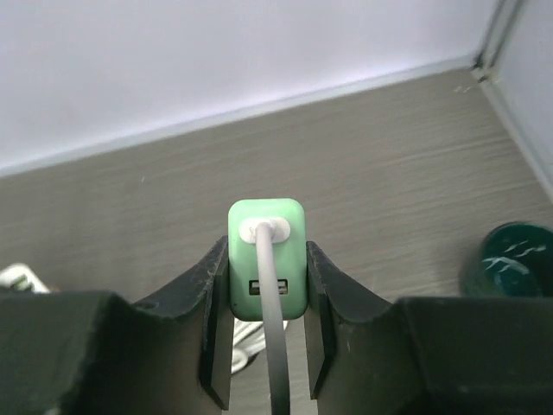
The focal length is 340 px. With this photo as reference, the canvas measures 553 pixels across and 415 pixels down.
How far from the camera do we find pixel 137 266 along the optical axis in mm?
470

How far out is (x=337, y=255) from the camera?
422 mm

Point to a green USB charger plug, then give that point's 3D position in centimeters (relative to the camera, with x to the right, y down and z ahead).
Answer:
[266,226], at (-0.4, 0.6, 10.9)

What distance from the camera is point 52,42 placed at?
44.7 centimetres

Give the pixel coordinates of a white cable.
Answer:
[275, 347]

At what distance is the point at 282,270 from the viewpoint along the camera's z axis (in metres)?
0.110

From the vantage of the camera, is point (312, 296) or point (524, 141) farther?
point (524, 141)

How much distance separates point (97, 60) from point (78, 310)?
1.795 feet

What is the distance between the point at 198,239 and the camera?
47.1 cm

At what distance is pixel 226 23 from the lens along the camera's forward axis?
45.2cm

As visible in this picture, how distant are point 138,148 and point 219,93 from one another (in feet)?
0.557

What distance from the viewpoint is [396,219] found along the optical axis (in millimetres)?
429

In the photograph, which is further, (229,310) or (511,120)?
(511,120)

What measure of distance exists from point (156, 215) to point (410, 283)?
36.2 cm

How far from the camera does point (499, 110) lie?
0.478 metres

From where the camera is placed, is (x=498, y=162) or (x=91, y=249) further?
(x=91, y=249)

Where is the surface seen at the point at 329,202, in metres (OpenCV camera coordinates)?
(0.070, -0.006, 0.459)

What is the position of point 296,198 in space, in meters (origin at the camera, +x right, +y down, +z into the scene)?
(0.026, -0.012, 0.472)

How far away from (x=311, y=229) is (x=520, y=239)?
0.742ft
